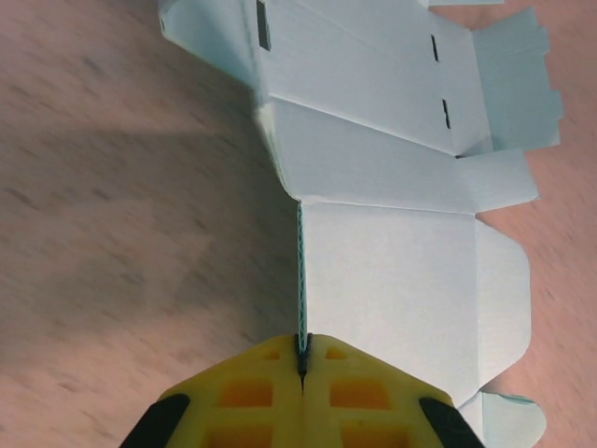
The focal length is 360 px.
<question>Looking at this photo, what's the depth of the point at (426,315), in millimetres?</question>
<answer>170 mm.</answer>
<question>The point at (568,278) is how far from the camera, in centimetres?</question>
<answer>27.9 cm.</answer>
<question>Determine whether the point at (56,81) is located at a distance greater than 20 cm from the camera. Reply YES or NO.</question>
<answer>NO.</answer>
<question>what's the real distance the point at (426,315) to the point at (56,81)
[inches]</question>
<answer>7.2 in.</answer>
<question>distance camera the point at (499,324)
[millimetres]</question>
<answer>212 mm.</answer>
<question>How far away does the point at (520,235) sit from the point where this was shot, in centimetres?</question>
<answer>25.8 cm.</answer>
